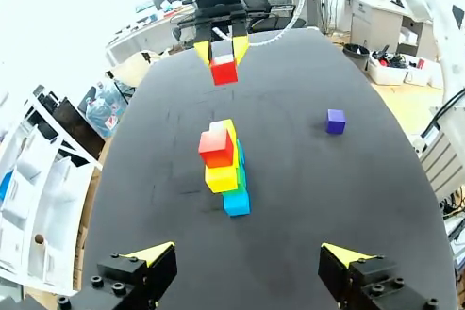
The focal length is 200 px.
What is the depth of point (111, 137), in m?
1.763
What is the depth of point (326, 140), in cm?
32.2
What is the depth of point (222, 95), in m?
0.439
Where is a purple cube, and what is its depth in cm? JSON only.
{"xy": [337, 120], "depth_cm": 30.3}
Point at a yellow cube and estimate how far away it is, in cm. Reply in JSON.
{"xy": [222, 179], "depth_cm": 21.5}
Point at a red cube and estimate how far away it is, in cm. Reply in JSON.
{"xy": [215, 150], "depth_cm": 19.9}
